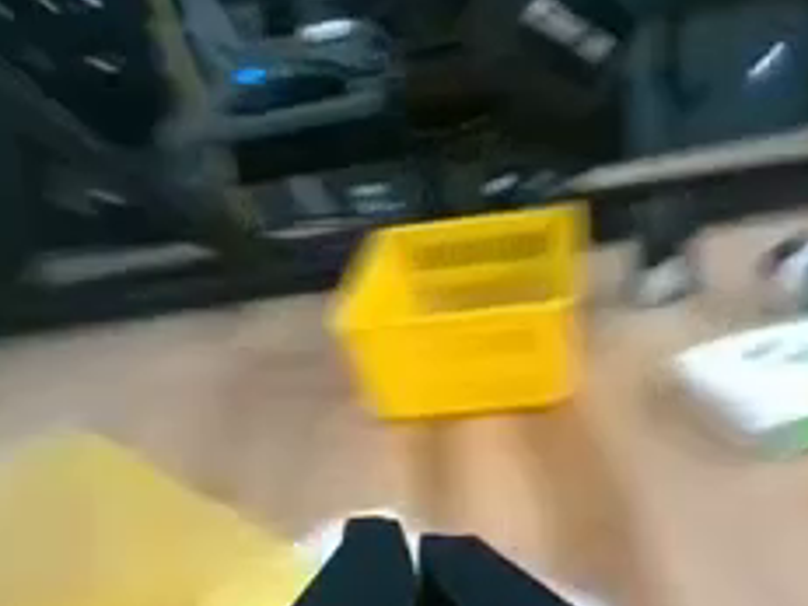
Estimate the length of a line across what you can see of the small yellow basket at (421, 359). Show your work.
Physical span ≈ 11.4 cm
Edge pixels: (333, 326), (577, 304)
Span in pixels = √((577 − 333)² + (326 − 304)²) = 245 px
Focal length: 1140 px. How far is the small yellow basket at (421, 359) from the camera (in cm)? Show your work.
Distance = focal length × physical span / span in pixels = 1140 × 11.4 / 245 = 53.0 cm
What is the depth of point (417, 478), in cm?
50.5
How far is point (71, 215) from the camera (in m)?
0.832
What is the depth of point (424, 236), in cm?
65.1
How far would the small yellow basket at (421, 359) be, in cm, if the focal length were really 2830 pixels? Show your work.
Distance = focal length × physical span / span in pixels = 2830 × 11.4 / 245 = 131.7 cm
